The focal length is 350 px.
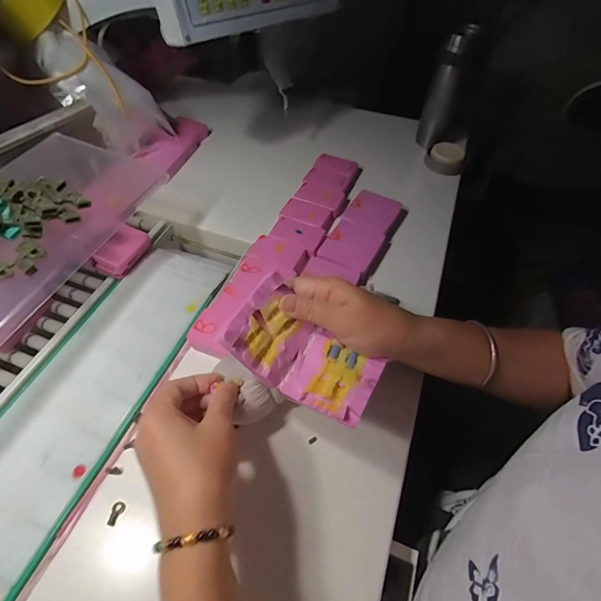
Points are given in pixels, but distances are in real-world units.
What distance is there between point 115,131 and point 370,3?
0.429 m

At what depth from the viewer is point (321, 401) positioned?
281 millimetres

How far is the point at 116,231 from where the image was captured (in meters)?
0.451

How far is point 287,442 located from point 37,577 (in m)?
0.223

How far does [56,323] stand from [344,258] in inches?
14.14

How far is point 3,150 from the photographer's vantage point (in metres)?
0.423

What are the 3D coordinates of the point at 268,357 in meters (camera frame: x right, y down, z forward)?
(-0.027, 0.047, 0.294)

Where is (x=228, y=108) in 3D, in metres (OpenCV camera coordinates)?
(-0.153, -0.411, 0.754)

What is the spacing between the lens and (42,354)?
393 mm

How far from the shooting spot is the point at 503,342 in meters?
0.335

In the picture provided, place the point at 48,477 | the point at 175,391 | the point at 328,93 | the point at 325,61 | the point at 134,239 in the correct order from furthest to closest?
1. the point at 328,93
2. the point at 325,61
3. the point at 134,239
4. the point at 48,477
5. the point at 175,391

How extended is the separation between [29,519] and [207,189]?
0.451 m

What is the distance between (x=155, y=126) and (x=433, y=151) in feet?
1.554

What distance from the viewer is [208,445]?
0.239m

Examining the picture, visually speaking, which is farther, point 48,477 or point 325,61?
point 325,61

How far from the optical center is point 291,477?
331mm

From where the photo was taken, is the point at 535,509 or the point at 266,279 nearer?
the point at 535,509

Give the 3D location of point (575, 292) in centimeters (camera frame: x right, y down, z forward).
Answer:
(115.3, -3.3, 147.7)

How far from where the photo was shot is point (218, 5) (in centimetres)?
41.1

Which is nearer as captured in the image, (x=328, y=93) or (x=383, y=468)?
(x=383, y=468)

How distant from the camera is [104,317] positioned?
0.411 meters

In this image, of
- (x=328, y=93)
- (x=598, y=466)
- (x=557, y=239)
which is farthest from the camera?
(x=557, y=239)

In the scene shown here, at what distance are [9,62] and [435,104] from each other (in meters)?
0.699
